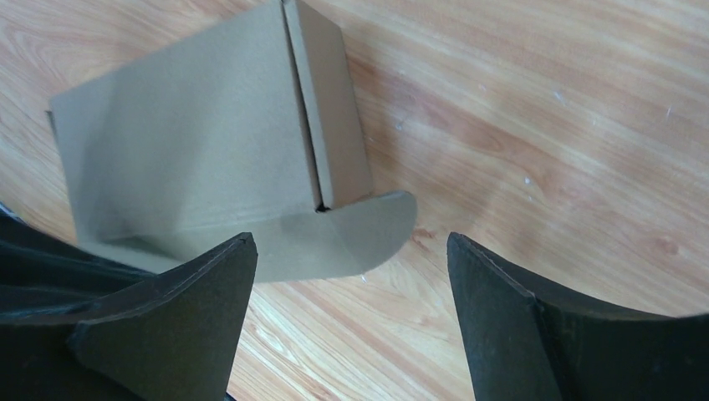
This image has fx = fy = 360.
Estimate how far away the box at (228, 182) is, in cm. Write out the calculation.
True size: about 12.8 cm
Edge pixels: (169, 46), (271, 280)
Apparent size = sqrt((271 - 169)^2 + (280 - 46)^2) = 255 px
Distance = focal length * true size / apparent size = 360 * 12.8 / 255 = 18.1 cm
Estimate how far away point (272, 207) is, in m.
0.159
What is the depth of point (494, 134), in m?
0.173
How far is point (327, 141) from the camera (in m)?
0.154
